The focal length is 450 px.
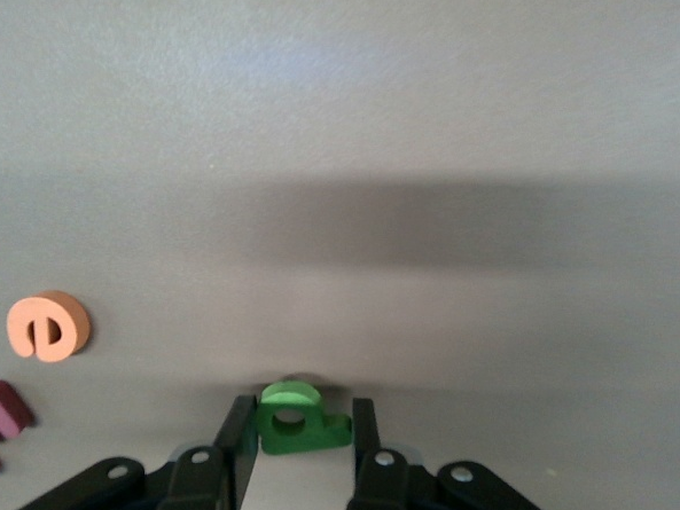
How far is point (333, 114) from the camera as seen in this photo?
0.142m

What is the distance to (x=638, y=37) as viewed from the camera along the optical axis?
13.4 centimetres

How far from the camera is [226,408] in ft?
0.551

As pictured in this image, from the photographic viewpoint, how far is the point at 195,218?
0.495 feet

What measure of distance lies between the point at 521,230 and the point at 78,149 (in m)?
0.150

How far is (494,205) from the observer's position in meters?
0.147

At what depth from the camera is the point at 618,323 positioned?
0.156 meters

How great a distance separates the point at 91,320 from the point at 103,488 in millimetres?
76

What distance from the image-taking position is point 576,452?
0.553 ft

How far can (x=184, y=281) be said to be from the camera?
15.6 cm

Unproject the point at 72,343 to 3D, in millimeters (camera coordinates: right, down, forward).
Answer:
(-93, 31, 152)

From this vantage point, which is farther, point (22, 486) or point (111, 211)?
point (22, 486)

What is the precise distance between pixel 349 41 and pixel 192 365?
0.124 m

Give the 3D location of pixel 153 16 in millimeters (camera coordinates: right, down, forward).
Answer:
(-58, -73, 136)

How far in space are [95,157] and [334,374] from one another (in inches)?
4.39

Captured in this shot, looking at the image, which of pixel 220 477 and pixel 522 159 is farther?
pixel 522 159

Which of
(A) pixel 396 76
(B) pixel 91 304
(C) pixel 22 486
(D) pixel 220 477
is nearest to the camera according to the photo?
(D) pixel 220 477

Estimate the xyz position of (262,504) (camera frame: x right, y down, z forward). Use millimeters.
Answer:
(-32, 103, 179)

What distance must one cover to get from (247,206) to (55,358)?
8.7 cm

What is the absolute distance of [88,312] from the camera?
0.524ft

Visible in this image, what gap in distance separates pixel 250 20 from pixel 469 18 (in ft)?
0.217

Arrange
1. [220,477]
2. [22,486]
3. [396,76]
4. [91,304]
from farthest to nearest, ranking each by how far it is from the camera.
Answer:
1. [22,486]
2. [91,304]
3. [396,76]
4. [220,477]
